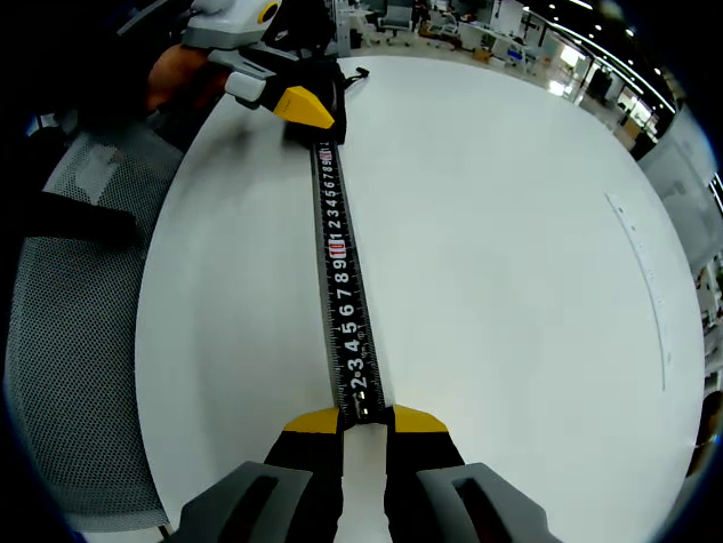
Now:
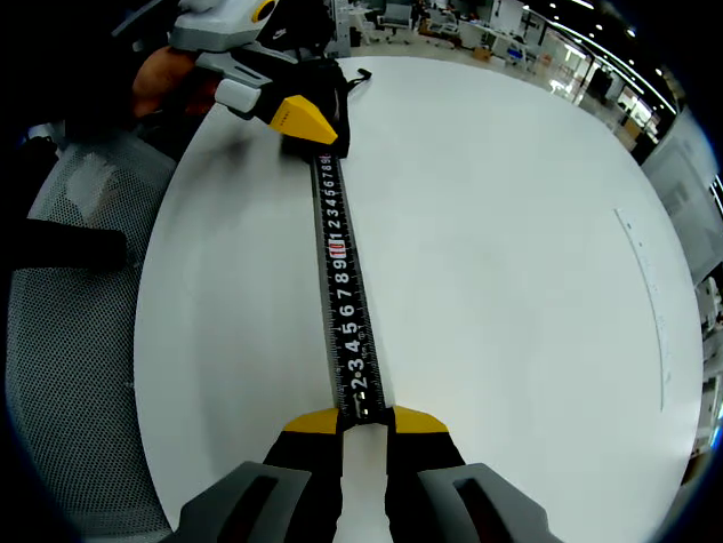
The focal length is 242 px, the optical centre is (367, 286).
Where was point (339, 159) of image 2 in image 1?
[337, 146]
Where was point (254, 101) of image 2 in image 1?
[260, 90]
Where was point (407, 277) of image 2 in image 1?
[399, 252]
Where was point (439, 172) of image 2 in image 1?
[432, 160]
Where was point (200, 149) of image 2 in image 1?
[208, 137]
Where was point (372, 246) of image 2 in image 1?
[367, 224]
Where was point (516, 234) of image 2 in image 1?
[506, 217]
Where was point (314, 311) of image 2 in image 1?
[310, 282]
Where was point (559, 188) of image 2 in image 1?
[550, 178]
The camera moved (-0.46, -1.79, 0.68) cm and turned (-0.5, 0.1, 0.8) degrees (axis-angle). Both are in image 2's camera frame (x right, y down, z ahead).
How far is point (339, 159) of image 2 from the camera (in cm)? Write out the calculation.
Same point in image 1: (337, 146)
Lens distortion: too large to triangulate
Estimated depth: about 17.7 cm
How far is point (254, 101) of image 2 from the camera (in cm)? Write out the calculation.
Same point in image 1: (260, 90)
Lens distortion: too large to triangulate
Estimated depth: about 12.1 cm
